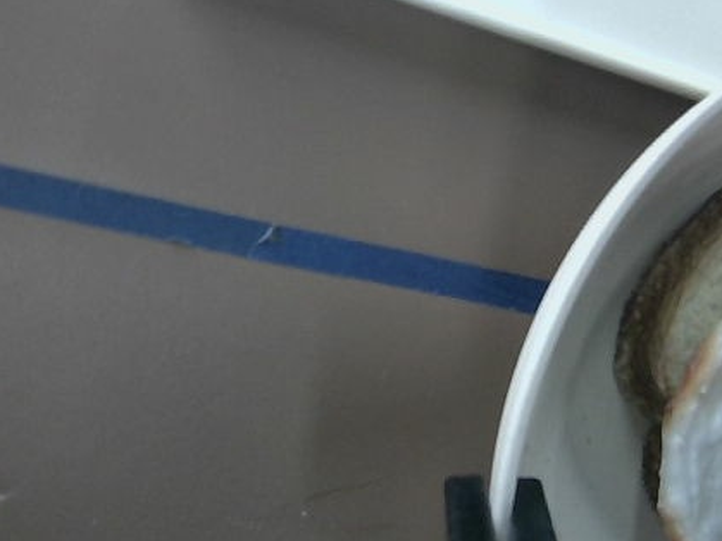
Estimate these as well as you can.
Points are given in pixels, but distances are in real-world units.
Please give distance of point x=366, y=55 from point x=21, y=510. Reply in plain English.
Answer:
The estimated distance from point x=21, y=510 to point x=366, y=55 is 5.7 inches.
Point x=669, y=417 — depth? Reply in plain English.
Answer:
The camera's distance to point x=669, y=417 comes out to 6.9 inches.
Using depth, how far is point x=379, y=273 from point x=366, y=309? Reply in plain English.
Answer:
The distance of point x=379, y=273 from point x=366, y=309 is about 0.4 inches.
How far off is point x=366, y=309 from whoever took this picture? Reply in plain English.
Answer:
From the lens, point x=366, y=309 is about 8.5 inches away.
Please compare point x=517, y=490 and point x=366, y=55 and say which is nearer to the camera. Reply in plain English.
Answer:
Between point x=517, y=490 and point x=366, y=55, the lens is nearest to point x=517, y=490.
How far does the camera sit from point x=21, y=510? Reply in plain English.
Answer:
Relative to the camera, point x=21, y=510 sits at a depth of 8.2 inches.
What distance is point x=64, y=309 from the camera at? Reply in plain English.
Answer:
In this image, the depth of point x=64, y=309 is roughly 8.1 inches.
